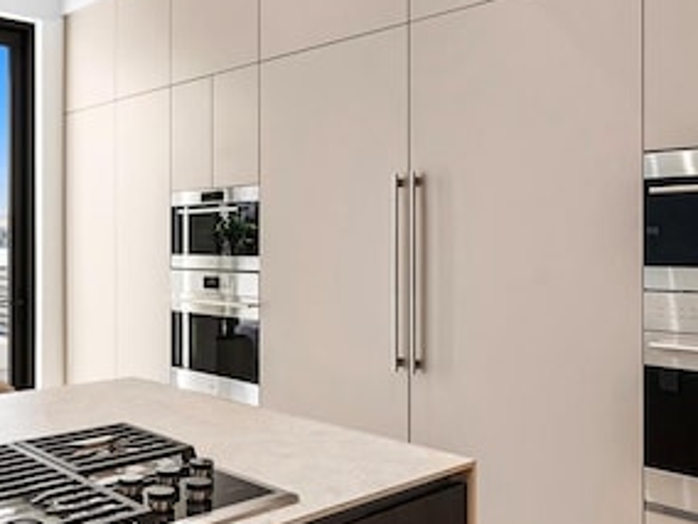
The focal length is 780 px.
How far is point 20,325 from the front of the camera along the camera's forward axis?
466 centimetres

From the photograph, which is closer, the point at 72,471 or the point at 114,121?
the point at 72,471

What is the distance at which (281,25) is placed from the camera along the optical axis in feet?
11.6

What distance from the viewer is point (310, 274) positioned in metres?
3.43

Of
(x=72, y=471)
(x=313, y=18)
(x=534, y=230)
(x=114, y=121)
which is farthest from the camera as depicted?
(x=114, y=121)

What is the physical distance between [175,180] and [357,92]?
48.1 inches

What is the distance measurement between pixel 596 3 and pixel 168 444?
2.00m

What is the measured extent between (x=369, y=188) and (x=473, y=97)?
542mm

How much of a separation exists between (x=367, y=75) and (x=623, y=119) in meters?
1.02

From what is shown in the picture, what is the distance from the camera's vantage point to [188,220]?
3.96 metres

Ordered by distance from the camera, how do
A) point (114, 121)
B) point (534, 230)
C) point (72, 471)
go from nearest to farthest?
point (72, 471), point (534, 230), point (114, 121)

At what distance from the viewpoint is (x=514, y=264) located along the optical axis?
285cm

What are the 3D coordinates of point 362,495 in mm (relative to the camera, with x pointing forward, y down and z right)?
(1255, 364, 15)

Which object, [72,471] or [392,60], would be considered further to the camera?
[392,60]

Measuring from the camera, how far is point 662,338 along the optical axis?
2.56 metres

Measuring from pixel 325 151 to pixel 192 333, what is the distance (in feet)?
4.01

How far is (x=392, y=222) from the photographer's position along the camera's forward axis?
3161mm

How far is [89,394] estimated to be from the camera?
1.95m

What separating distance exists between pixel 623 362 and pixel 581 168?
24.4 inches

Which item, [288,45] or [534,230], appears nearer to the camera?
[534,230]

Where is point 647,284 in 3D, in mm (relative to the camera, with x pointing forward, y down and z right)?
(2574, 65, 866)

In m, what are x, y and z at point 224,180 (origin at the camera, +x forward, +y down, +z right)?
(3.78, -0.40, -0.61)

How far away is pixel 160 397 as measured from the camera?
1981 millimetres
